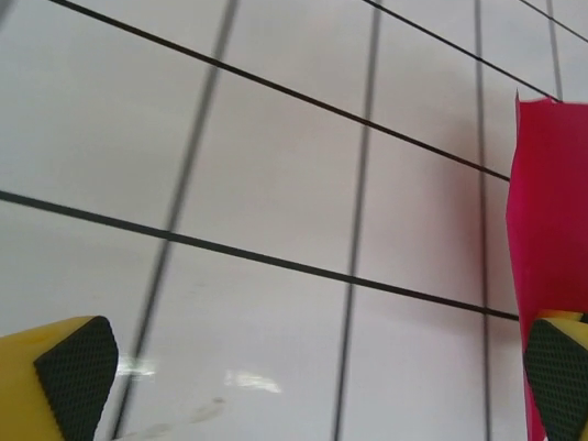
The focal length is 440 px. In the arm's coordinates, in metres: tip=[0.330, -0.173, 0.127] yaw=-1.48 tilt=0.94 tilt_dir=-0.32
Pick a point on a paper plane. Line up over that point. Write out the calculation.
Paper plane: pixel (569, 210)
Going straight down, the gripper lands at: (190, 342)
Offset right in the image ≈ 0.160 m
Offset up in the image ≈ 0.062 m
Image right, in the arm's axes = (cos(yaw), sin(yaw)) = (cos(-1.48), sin(-1.48)) = (0.091, -0.996)
Image up, in the arm's axes = (-sin(yaw), cos(yaw)) = (0.996, 0.091)
Move = offset right · image right + offset up · image up = 0.160 · (0.091, -0.996) + 0.062 · (0.996, 0.091) = (0.076, -0.154) m
New position = tip + move = (0.330, -0.173) + (0.076, -0.154) = (0.406, -0.327) m
Length of the move = √(0.076² + (-0.154)²) = 0.172 m
Already lined up (within 0.02 m)? 0.172 ≥ 0.02, so no
